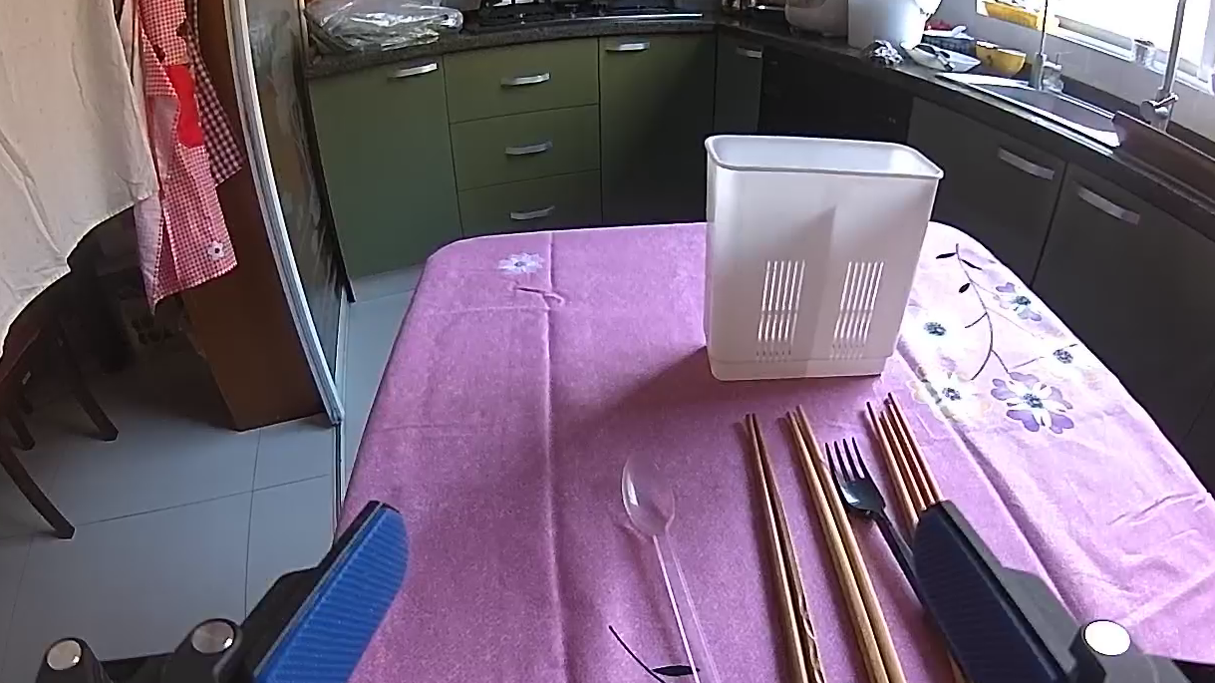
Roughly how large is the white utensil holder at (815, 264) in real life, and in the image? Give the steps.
Real size ≈ 16.6 cm
Edges: (820, 377), (824, 138)
Apparent size = √((824 − 820)² + (377 − 138)²) = 239 px
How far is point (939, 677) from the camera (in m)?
0.242
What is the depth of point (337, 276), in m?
1.778
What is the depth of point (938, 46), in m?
1.352
